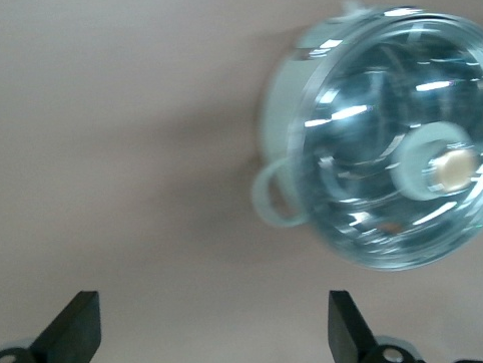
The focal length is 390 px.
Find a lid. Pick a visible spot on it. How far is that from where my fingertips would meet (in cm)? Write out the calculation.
Where the fingertips would meet: at (215, 299), depth ≈ 16.4 cm
Lid: at (407, 147), depth ≈ 32.6 cm
Ahead = object depth - fingertip depth = 32.6 - 16.4 = 16.2 cm
Right of the fingertips ≈ 15.1 cm
Down from the fingertips ≈ -6.6 cm
Distance = sqrt(ahead^2 + right^2 + down^2) = sqrt(16.2^2 + 15.1^2 + (-6.6)^2) = 23.1 cm
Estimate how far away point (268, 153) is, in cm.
41.3
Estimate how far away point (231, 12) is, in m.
0.430
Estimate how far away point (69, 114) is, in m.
0.431
